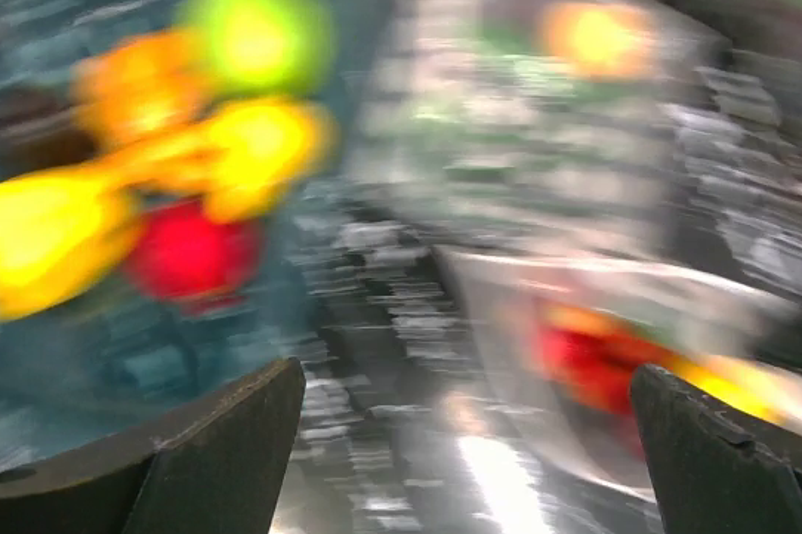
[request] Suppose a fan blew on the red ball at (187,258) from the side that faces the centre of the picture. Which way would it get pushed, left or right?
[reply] Left
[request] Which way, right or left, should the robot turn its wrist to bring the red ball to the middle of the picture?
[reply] Left
